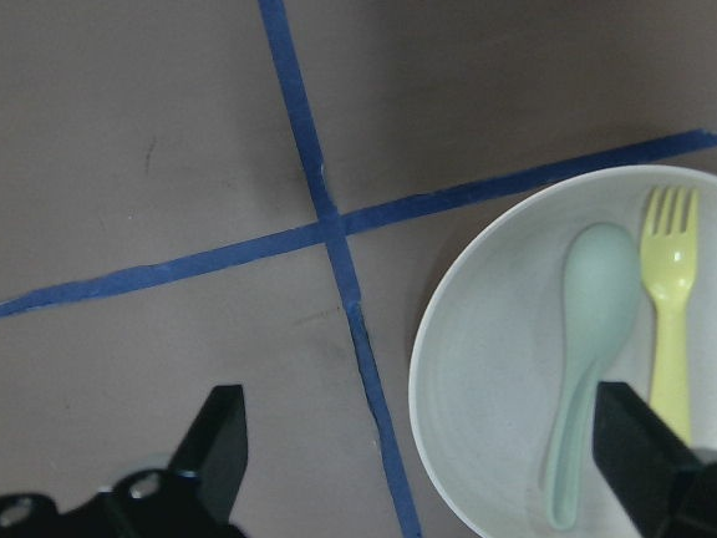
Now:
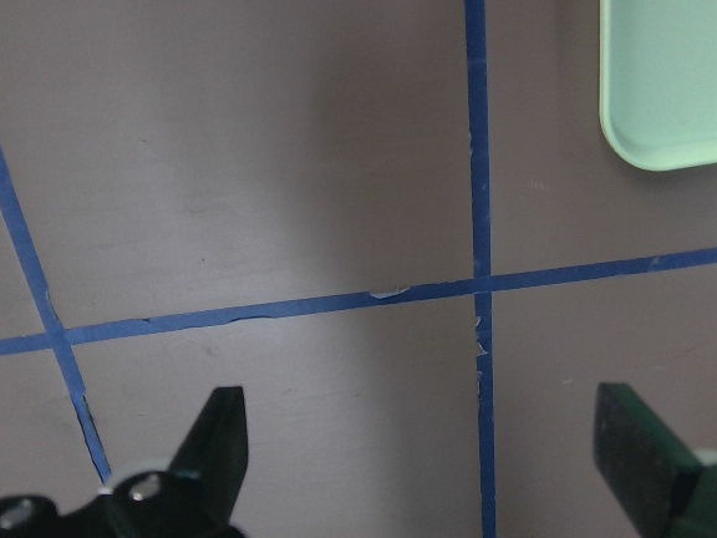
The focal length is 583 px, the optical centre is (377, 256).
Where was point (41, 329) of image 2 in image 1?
[313, 217]
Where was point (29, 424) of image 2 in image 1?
[293, 350]
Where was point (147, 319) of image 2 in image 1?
[436, 191]
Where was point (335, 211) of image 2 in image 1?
[658, 20]
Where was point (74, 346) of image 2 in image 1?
[347, 237]
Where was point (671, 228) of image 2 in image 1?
out of view
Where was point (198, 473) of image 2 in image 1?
on the gripper
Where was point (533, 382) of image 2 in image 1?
out of view
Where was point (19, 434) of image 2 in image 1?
[280, 365]
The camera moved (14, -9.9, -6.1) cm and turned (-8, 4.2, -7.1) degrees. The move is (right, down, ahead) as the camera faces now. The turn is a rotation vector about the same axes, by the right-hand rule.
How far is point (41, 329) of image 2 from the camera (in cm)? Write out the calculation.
In image 1: (313, 217)
Lens distortion: small
With the camera's turn undone = (313, 217) rotated by (8, -4.2, 7.1) degrees = (278, 123)
Disparity in x = 278 - 41 = 237 px
Pixels from centre = 278 - 377 = -99 px
Depth = (focal length * move right - pixels from centre * move ahead) / disparity = (583 * 14 - (-99) * (-6.1)) / 237 = (8162 - 603.9) / 237 = 7558.1 / 237 = 31.9 cm
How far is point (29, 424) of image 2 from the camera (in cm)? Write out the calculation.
In image 1: (293, 350)
Lens distortion: small
With the camera's turn undone = (293, 350) rotated by (8, -4.2, 7.1) degrees = (244, 255)
Disparity in x = 244 - 29 = 215 px
Pixels from centre = 244 - 377 = -133 px
Depth = (focal length * move right - pixels from centre * move ahead) / disparity = (583 * 14 - (-133) * (-6.1)) / 215 = (8162 - 811.3) / 215 = 7350.7 / 215 = 34.2 cm
